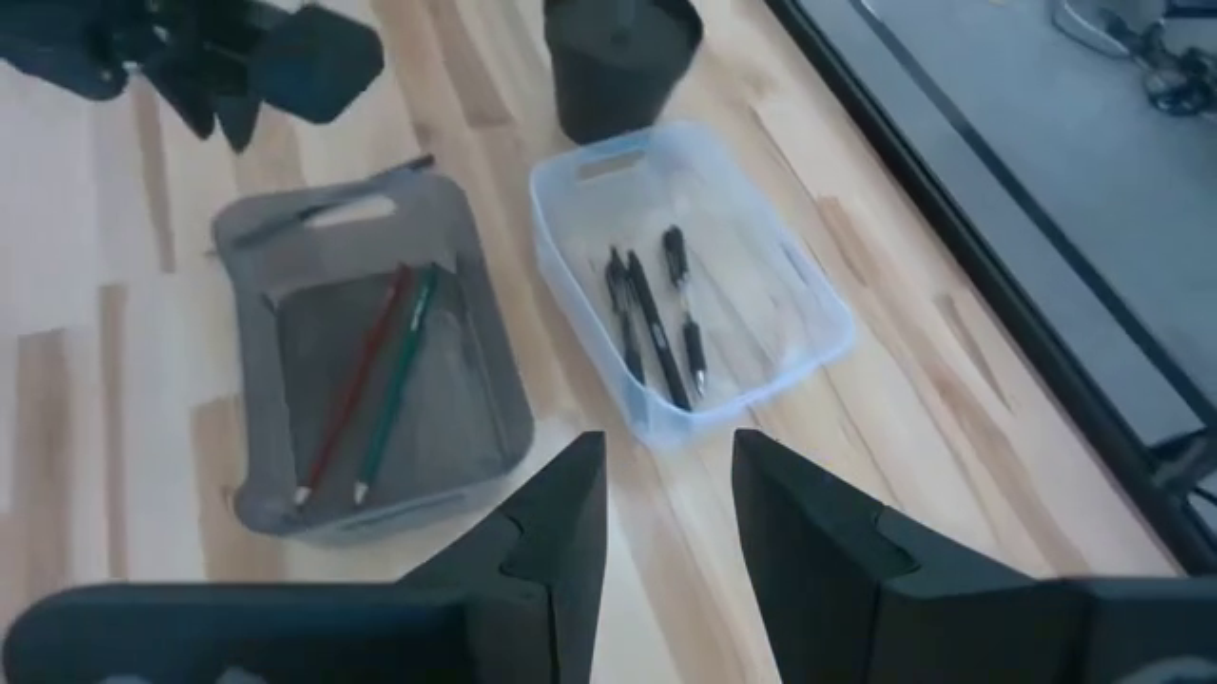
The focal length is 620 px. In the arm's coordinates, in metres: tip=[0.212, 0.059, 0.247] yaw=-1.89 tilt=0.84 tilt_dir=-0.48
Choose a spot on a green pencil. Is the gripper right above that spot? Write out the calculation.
Green pencil: pixel (407, 352)
Going straight down, the gripper lands at: (547, 589)
Gap right in the image: about -0.096 m
Gap up in the image: about 0.142 m
Image right, in the arm's axes = (cos(yaw), sin(yaw)) = (cos(-1.89), sin(-1.89)) = (-0.314, -0.949)
Image up, in the arm's axes = (-sin(yaw), cos(yaw)) = (0.949, -0.314)
Move = gap right * image right + gap up * image up = -0.096 * (-0.314, -0.949) + 0.142 * (0.949, -0.314) = (0.165, 0.047) m
Target = tip + move = (0.212, 0.059) + (0.165, 0.047) = (0.377, 0.106) m
Distance to move = sqrt(0.165^2 + 0.047^2) = 0.172 m
Lined up (within 0.02 m)? 0.172 >= 0.02, so no
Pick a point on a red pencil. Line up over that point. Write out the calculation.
Red pencil: pixel (404, 276)
Going straight down, the gripper lands at: (547, 589)
Gap right in the image: about -0.108 m
Gap up in the image: about 0.201 m
Image right, in the arm's axes = (cos(yaw), sin(yaw)) = (cos(-1.89), sin(-1.89)) = (-0.314, -0.949)
Image up, in the arm's axes = (-sin(yaw), cos(yaw)) = (0.949, -0.314)
Move = gap right * image right + gap up * image up = -0.108 * (-0.314, -0.949) + 0.201 * (0.949, -0.314) = (0.225, 0.039) m
Target = tip + move = (0.212, 0.059) + (0.225, 0.039) = (0.437, 0.098) m
Distance to move = sqrt(0.225^2 + 0.039^2) = 0.228 m
Lined up before the move (within 0.02 m)? 0.228 >= 0.02, so no
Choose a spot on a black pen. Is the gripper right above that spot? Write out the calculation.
Black pen: pixel (643, 295)
Going straight down, the gripper lands at: (547, 589)
Gap right in the image: about 0.060 m
Gap up in the image: about 0.198 m
Image right, in the arm's axes = (cos(yaw), sin(yaw)) = (cos(-1.89), sin(-1.89)) = (-0.314, -0.949)
Image up, in the arm's axes = (-sin(yaw), cos(yaw)) = (0.949, -0.314)
Move = gap right * image right + gap up * image up = 0.060 * (-0.314, -0.949) + 0.198 * (0.949, -0.314) = (0.169, -0.119) m
Target = tip + move = (0.212, 0.059) + (0.169, -0.119) = (0.381, -0.060) m
Distance to move = sqrt(0.169^2 + (-0.119)^2) = 0.207 m
Lined up (within 0.02 m)? 0.207 >= 0.02, so no
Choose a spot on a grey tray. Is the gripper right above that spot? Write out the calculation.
Grey tray: pixel (310, 272)
Going straight down, the gripper lands at: (547, 589)
Gap right in the image: about -0.166 m
Gap up in the image: about 0.194 m
Image right, in the arm's axes = (cos(yaw), sin(yaw)) = (cos(-1.89), sin(-1.89)) = (-0.314, -0.949)
Image up, in the arm's axes = (-sin(yaw), cos(yaw)) = (0.949, -0.314)
Move = gap right * image right + gap up * image up = -0.166 * (-0.314, -0.949) + 0.194 * (0.949, -0.314) = (0.236, 0.097) m
Target = tip + move = (0.212, 0.059) + (0.236, 0.097) = (0.448, 0.156) m
Distance to move = sqrt(0.236^2 + 0.097^2) = 0.255 m
Lined up (within 0.02 m)? 0.255 >= 0.02, so no
